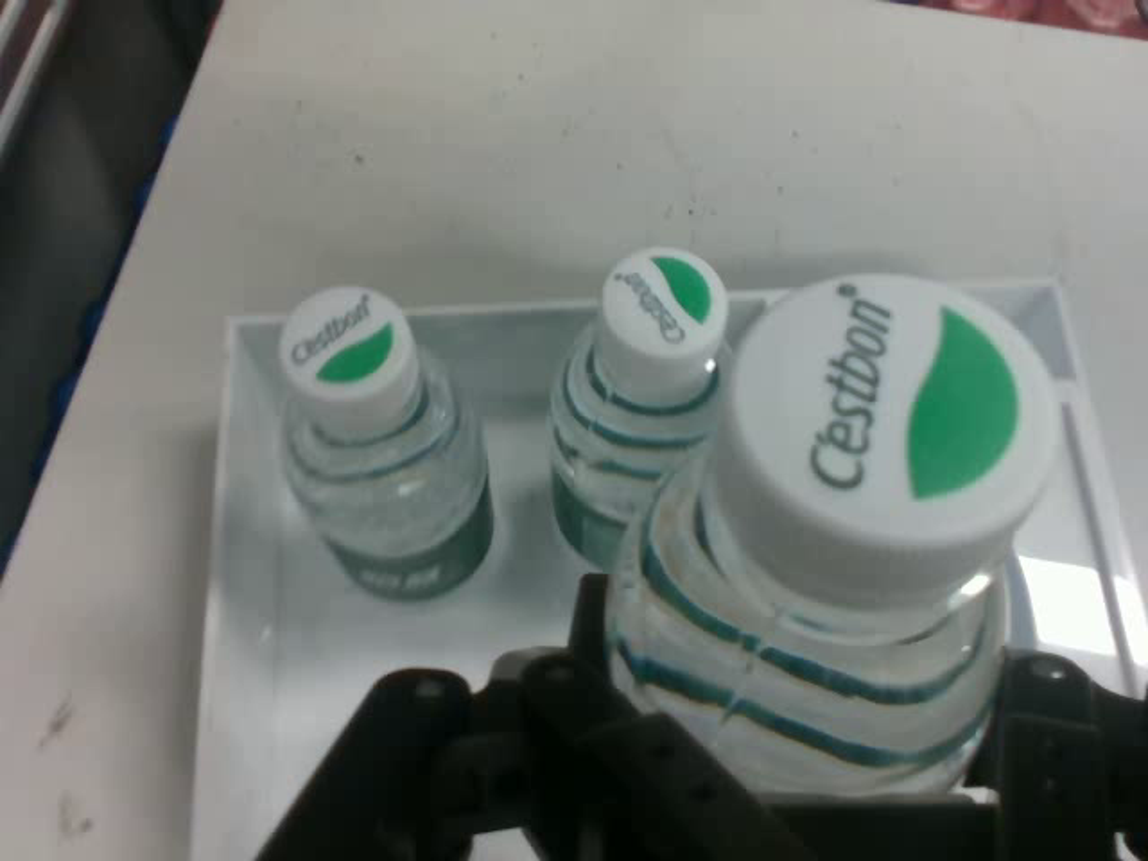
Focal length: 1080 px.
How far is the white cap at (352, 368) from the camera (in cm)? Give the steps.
Actual size ≈ 3.9 cm
Opposite edges: (326, 289), (375, 435)
Size in the image = √((375 − 326)² + (435 − 289)²) = 154 px
Distance = focal length × actual size ÷ size in the image = 1080 × 3.9 ÷ 154 = 27.4 cm
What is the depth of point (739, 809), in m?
0.098
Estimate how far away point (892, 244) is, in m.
0.497
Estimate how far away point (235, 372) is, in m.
0.390
